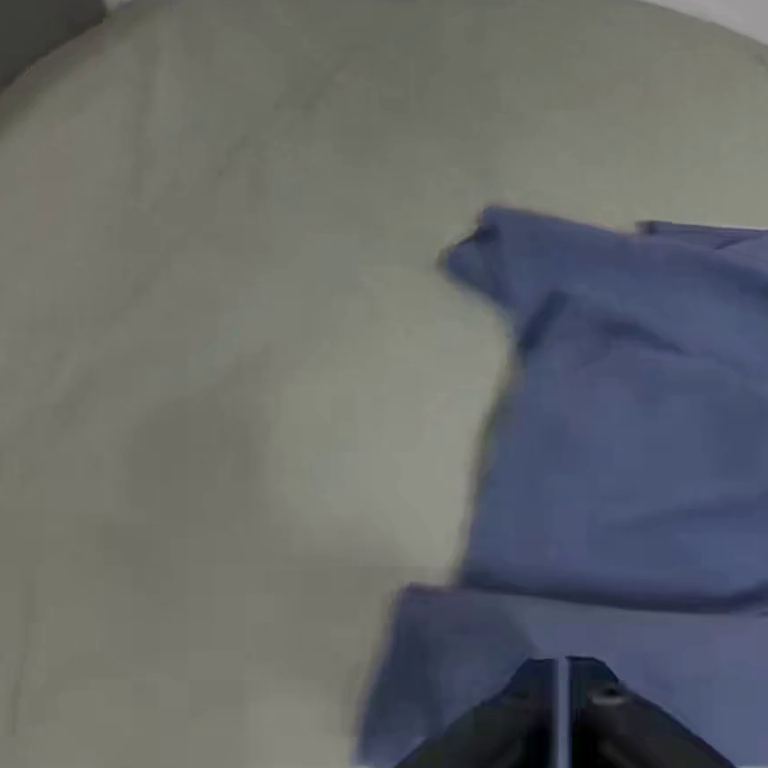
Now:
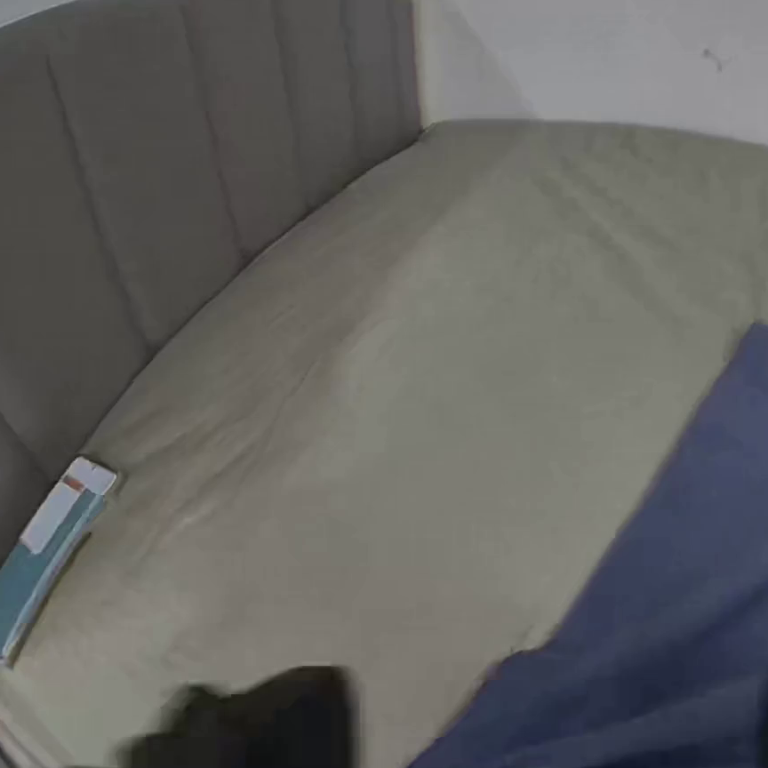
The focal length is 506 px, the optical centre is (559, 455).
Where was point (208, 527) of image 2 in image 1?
out of view
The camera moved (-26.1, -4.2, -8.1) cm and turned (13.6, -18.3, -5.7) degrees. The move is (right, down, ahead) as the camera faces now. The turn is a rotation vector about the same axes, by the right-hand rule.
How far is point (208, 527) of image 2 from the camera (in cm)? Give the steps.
In image 1: out of view, so can't triangulate
Estimated depth ≈ 26.8 cm
